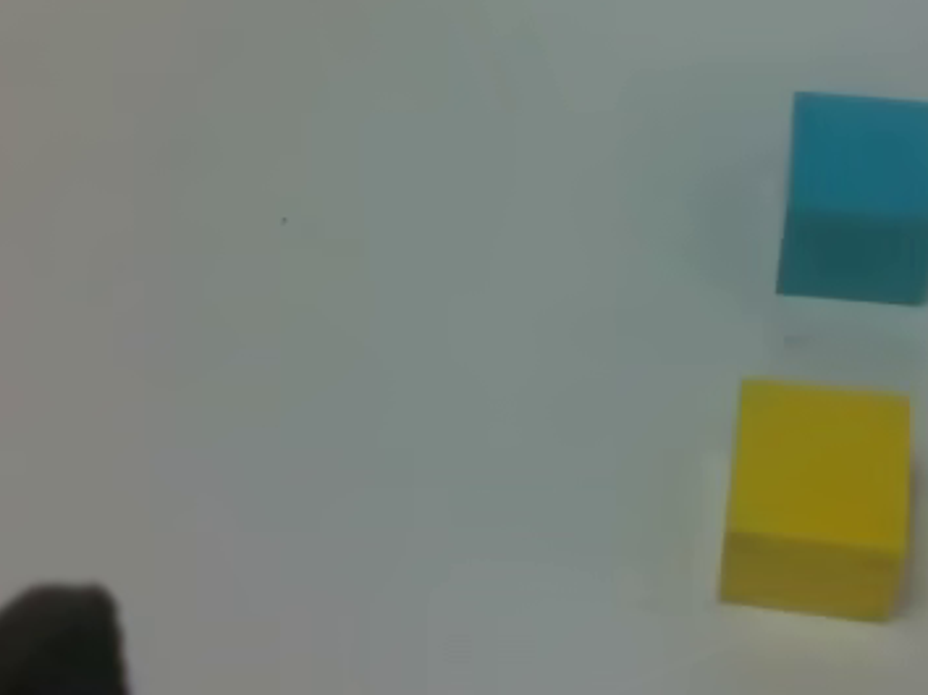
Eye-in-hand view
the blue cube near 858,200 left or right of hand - right
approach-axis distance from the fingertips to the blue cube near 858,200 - 28 cm
